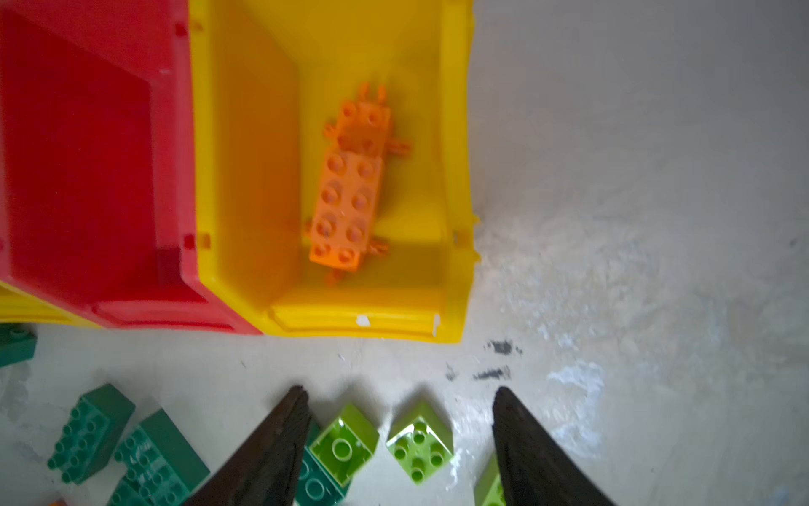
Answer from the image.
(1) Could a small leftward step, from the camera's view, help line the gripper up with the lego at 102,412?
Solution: yes
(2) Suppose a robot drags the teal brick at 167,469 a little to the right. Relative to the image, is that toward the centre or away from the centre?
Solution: toward the centre
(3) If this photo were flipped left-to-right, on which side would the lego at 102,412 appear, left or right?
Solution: right
